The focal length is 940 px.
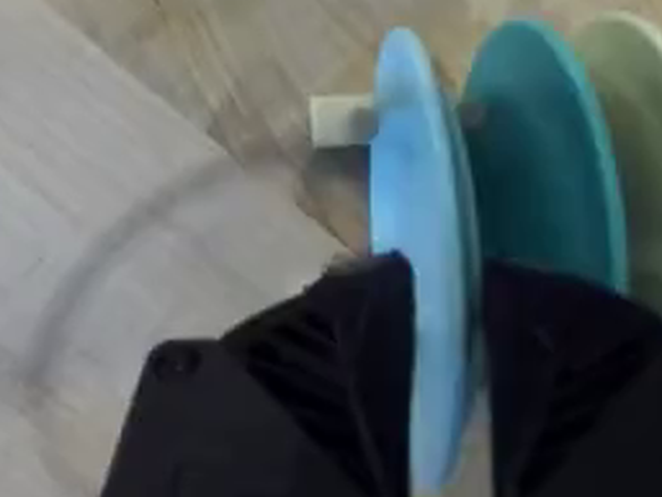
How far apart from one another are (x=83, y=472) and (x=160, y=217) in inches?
3.34

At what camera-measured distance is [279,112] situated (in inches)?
11.73

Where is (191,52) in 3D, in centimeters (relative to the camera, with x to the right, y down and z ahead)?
(-4.2, -6.1, 29.5)

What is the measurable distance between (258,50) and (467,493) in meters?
0.159

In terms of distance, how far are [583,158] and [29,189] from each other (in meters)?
0.176

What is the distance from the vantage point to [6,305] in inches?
11.98

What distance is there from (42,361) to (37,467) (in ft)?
0.111

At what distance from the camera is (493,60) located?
0.231 metres

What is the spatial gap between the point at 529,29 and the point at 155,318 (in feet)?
0.499

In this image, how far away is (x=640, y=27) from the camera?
0.215 m

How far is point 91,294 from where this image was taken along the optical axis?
0.304 meters

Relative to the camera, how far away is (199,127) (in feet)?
0.978

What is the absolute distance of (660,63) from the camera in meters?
0.206

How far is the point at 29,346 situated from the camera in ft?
1.004

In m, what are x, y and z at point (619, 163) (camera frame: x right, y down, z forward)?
(0.068, -0.020, 0.217)

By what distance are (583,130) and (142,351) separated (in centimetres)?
16.5

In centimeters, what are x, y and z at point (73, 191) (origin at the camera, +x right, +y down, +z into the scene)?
(-7.8, -1.8, 30.0)

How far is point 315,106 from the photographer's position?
283mm
